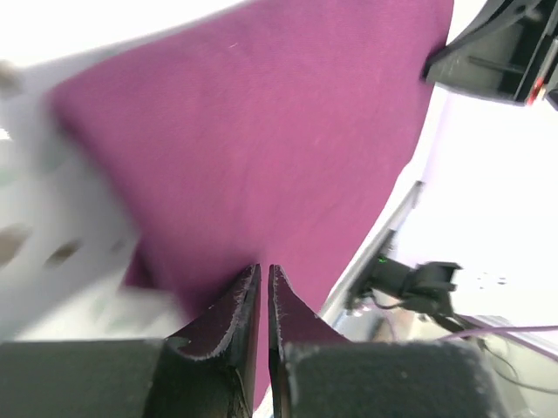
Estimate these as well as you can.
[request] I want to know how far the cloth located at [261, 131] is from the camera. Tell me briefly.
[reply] The cloth located at [261, 131] appears at a camera distance of 0.139 m.
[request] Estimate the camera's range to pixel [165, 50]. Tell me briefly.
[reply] The camera is separated from pixel [165, 50] by 0.108 m.
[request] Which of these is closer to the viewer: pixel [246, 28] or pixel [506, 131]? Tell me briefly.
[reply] Weighing pixel [246, 28] against pixel [506, 131] for camera distance, the nearer is pixel [246, 28].
